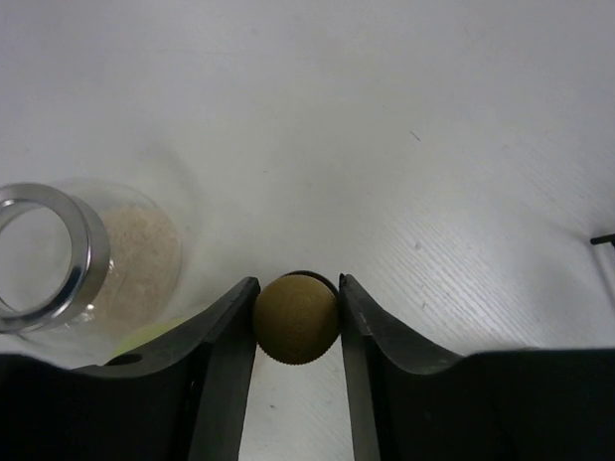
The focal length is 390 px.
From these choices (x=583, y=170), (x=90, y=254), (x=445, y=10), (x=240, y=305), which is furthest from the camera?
(x=445, y=10)

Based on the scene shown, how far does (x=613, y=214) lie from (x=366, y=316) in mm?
278

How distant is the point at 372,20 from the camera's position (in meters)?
0.309

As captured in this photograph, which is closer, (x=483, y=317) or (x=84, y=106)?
(x=483, y=317)

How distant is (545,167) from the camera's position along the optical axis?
0.287 metres

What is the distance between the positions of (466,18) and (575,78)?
9.7cm

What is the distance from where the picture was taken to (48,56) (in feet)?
1.010

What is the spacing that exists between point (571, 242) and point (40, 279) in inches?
14.97

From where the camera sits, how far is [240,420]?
114mm

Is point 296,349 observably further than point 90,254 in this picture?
No

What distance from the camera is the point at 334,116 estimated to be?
0.968ft

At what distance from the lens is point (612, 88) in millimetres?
298

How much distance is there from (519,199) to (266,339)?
0.240m

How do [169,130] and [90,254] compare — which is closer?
[90,254]

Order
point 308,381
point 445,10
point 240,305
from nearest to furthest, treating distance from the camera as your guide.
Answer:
point 240,305, point 308,381, point 445,10

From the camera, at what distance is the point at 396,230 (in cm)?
28.0

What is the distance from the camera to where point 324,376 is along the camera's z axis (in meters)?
0.264

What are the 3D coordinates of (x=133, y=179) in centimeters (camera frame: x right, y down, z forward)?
(-12.8, -3.8, 28.9)

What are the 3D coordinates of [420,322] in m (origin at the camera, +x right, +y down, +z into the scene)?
(0.078, 0.063, 0.269)

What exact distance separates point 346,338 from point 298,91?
22.7 centimetres

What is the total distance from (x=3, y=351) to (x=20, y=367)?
30.8cm

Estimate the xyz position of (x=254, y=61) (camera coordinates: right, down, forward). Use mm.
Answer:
(-41, -131, 304)

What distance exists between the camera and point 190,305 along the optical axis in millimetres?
273
